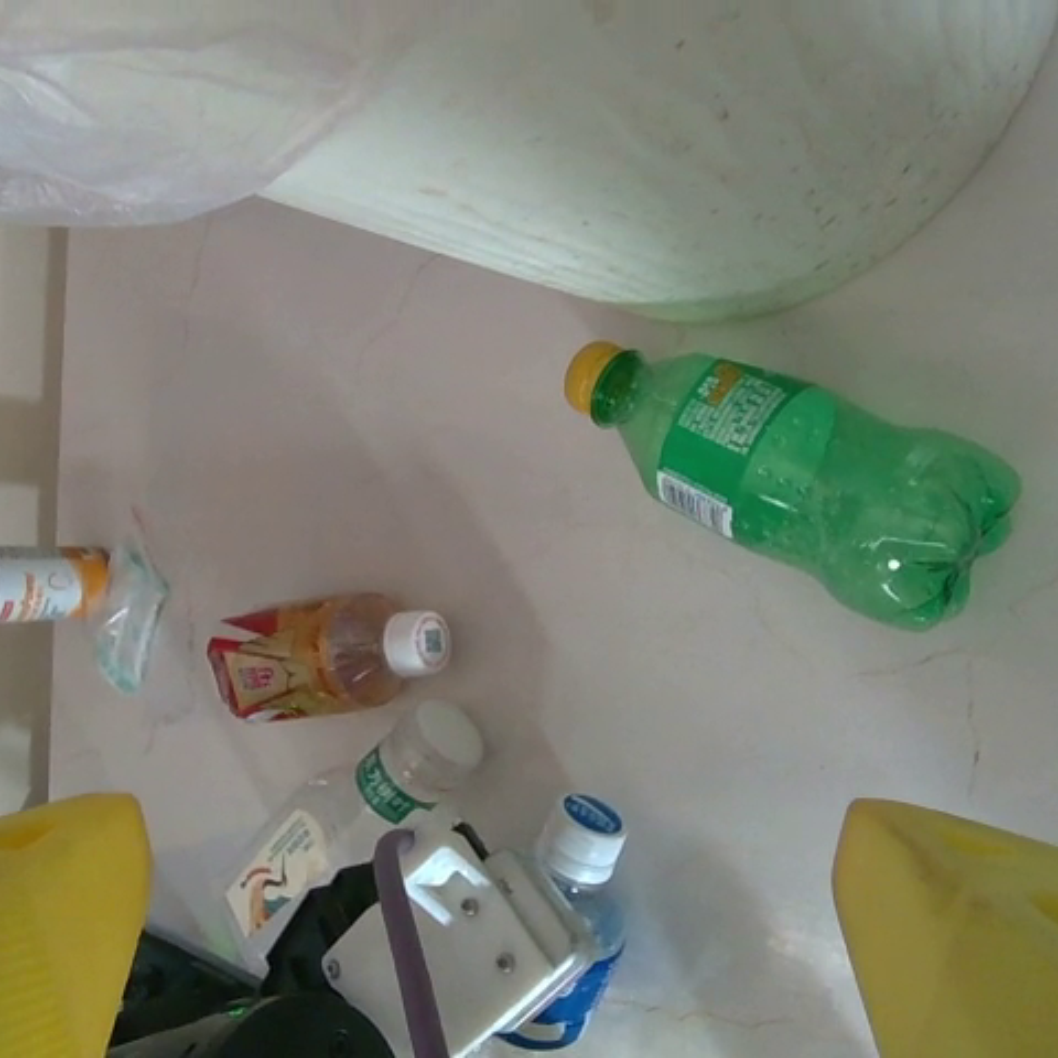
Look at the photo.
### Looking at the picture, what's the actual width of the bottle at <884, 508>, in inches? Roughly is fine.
Approx. 2 in

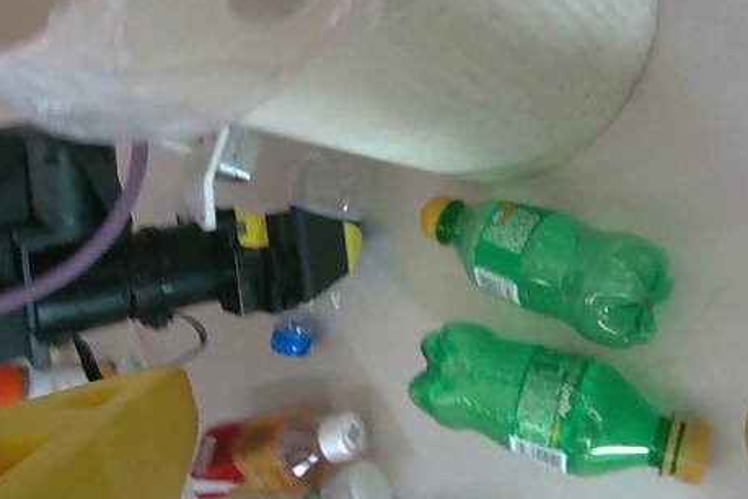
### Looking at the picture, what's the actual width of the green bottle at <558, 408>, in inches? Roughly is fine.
Approx. 2 in

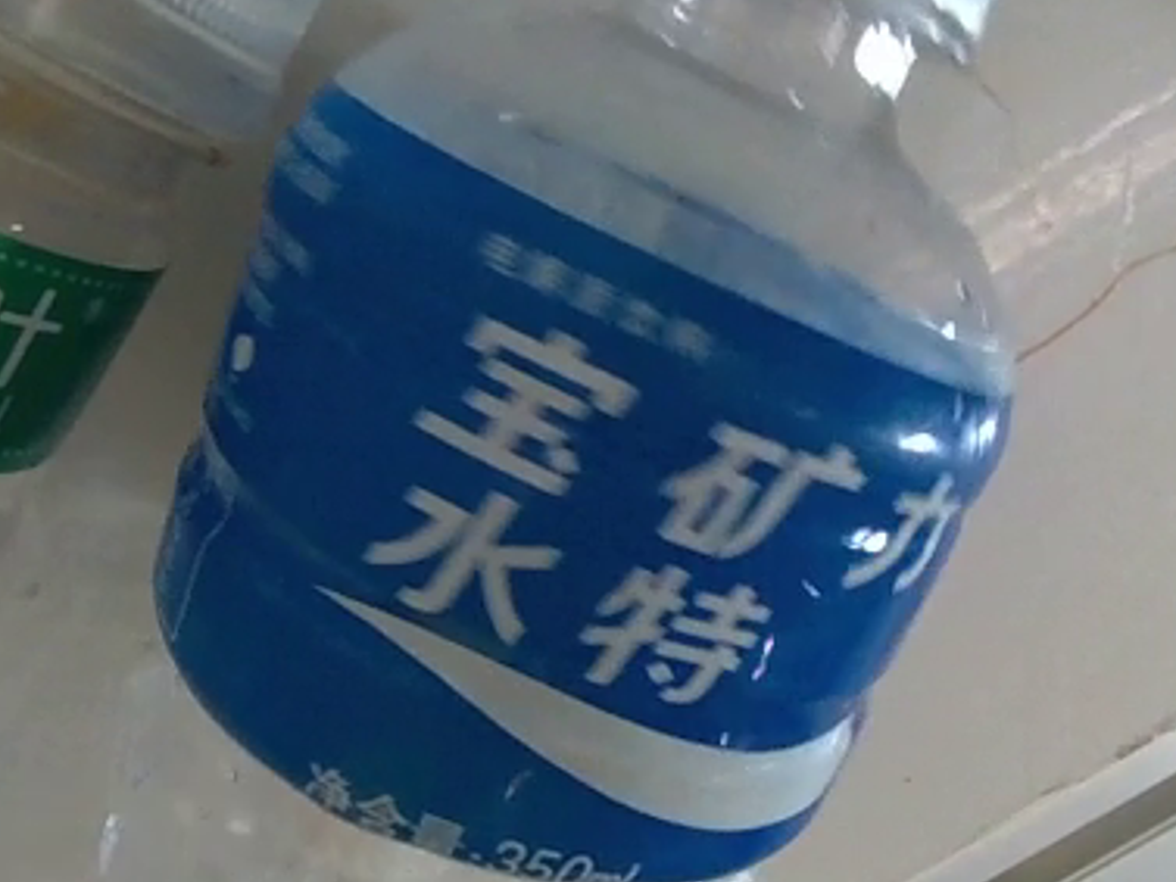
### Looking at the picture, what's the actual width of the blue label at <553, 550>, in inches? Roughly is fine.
Approx. 2 in

